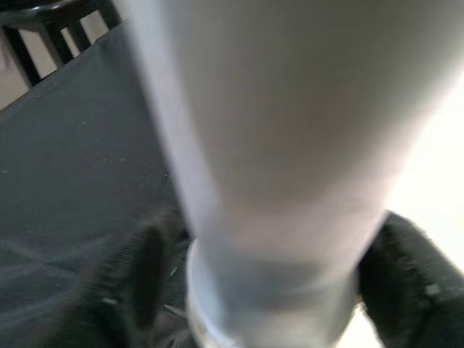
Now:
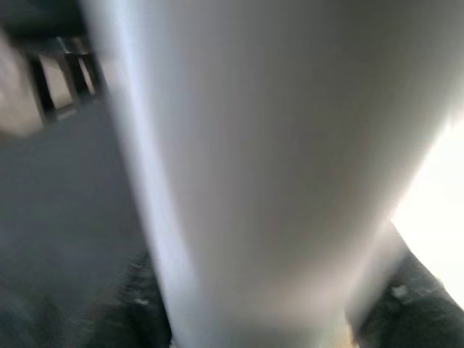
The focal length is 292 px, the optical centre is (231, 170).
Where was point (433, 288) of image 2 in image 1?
moved
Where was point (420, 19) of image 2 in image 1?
out of view
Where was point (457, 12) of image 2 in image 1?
out of view
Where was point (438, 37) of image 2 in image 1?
out of view
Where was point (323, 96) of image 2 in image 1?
out of view
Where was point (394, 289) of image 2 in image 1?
on the gripper
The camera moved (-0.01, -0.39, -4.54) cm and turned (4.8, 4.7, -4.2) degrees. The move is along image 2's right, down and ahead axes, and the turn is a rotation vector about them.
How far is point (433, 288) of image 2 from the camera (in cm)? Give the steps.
Match in image 1: it moved, so can't triangulate
Depth by eye ≈ 6.2 cm
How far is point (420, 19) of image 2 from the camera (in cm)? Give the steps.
Match in image 1: out of view, so can't triangulate
Depth by eye ≈ 5.4 cm
